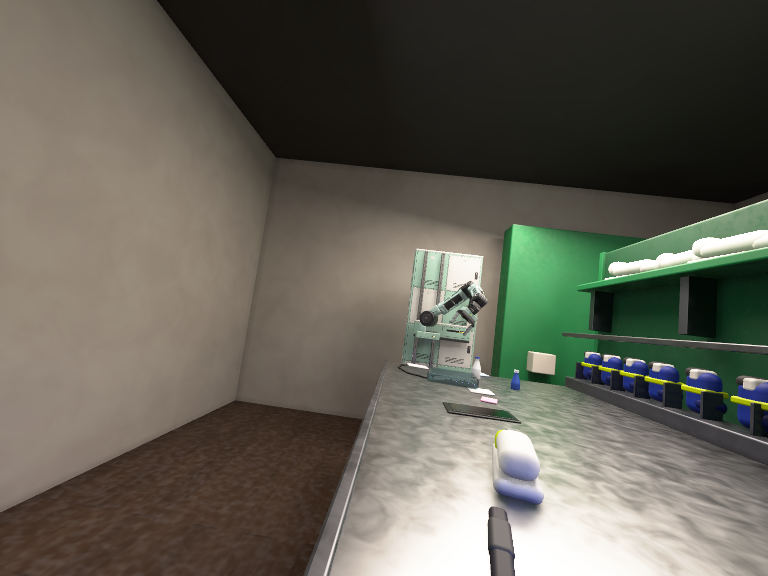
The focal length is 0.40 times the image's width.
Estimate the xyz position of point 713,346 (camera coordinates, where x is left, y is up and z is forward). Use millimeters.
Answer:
(-1310, -233, 1287)

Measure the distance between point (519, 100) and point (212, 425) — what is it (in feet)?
11.92

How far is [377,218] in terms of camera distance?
12.276 feet

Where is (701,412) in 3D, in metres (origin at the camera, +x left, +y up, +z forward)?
(-1.278, -0.501, 1.303)

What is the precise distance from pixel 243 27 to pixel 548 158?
9.031ft

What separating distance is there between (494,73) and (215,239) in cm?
256.3

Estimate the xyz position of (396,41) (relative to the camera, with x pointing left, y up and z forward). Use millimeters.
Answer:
(-79, 1562, 2051)

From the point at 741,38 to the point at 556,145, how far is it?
123.0 centimetres

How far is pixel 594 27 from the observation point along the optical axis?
1796mm

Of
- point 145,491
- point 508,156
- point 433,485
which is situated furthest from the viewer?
point 508,156

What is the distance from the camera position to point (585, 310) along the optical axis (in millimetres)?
3085

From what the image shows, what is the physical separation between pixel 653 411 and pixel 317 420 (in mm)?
2745

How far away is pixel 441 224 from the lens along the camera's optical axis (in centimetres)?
369.7

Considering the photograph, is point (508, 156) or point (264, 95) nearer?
point (264, 95)

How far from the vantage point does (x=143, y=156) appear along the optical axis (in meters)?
2.02

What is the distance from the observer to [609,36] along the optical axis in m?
1.84

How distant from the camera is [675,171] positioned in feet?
10.13

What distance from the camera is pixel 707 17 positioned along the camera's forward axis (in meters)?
1.67

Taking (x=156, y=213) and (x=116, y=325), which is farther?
(x=156, y=213)

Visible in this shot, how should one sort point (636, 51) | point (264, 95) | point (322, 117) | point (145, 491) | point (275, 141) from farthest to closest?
1. point (275, 141)
2. point (322, 117)
3. point (264, 95)
4. point (636, 51)
5. point (145, 491)

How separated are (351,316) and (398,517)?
3.16 meters

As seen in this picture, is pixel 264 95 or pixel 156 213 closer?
pixel 156 213

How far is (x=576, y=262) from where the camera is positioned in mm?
3135
